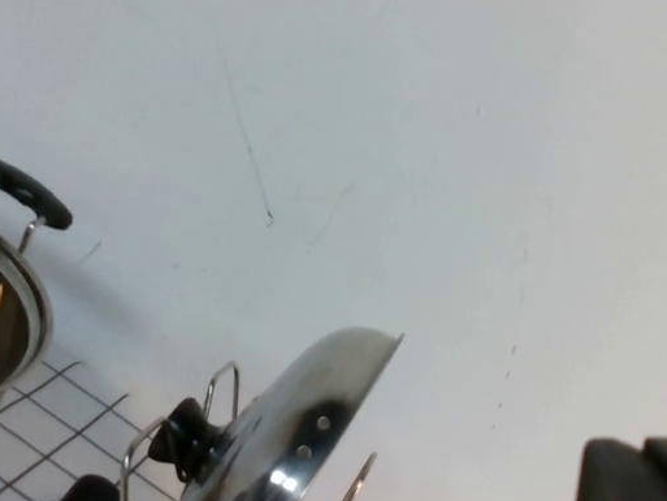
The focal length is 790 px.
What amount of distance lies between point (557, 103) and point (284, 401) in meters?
0.29

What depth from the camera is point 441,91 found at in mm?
551

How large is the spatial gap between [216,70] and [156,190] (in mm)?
106

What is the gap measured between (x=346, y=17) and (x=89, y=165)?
23.6 cm

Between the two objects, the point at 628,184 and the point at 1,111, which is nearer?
the point at 628,184

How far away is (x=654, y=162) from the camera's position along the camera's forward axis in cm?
52.6

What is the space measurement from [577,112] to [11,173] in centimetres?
37.8

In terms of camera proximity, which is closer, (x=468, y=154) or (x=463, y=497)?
(x=468, y=154)

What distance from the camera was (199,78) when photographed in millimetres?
592

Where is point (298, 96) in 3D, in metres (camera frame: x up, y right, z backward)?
(0.111, -0.026, -0.578)

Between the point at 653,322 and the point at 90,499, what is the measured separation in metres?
0.40

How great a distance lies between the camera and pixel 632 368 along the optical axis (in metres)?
0.57

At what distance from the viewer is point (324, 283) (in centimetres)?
60.9

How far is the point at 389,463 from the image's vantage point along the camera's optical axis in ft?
2.08

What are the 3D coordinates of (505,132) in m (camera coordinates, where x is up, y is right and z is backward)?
(0.081, 0.117, -0.547)

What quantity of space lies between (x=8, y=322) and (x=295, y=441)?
23.5 centimetres

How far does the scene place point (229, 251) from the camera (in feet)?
2.04

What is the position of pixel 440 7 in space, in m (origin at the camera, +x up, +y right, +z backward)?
(0.162, 0.071, -0.537)

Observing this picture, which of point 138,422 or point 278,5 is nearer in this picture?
point 278,5

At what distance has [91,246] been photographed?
2.126ft

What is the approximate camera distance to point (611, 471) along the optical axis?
103 mm
